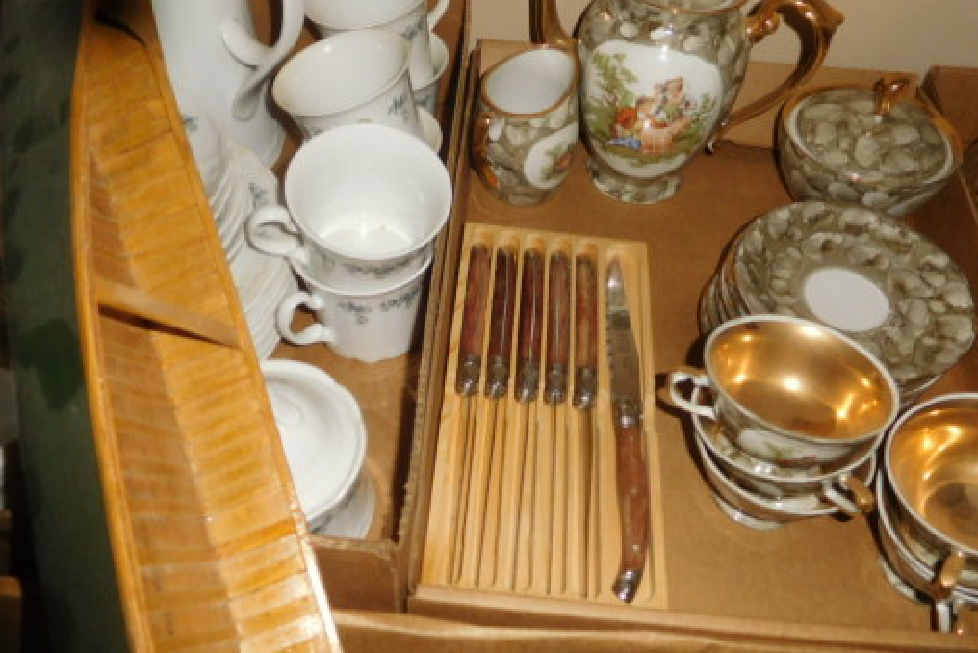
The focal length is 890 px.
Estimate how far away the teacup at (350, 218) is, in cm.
49.0
